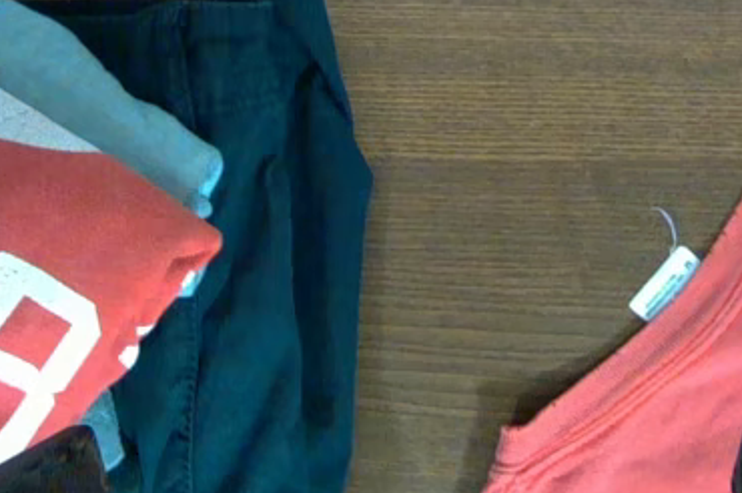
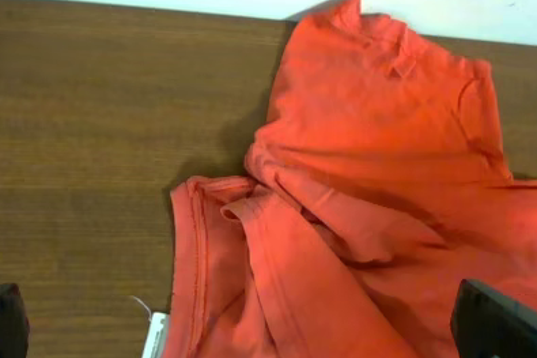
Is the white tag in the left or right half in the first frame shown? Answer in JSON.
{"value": "right"}
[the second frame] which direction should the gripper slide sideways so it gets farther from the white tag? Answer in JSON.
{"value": "right"}
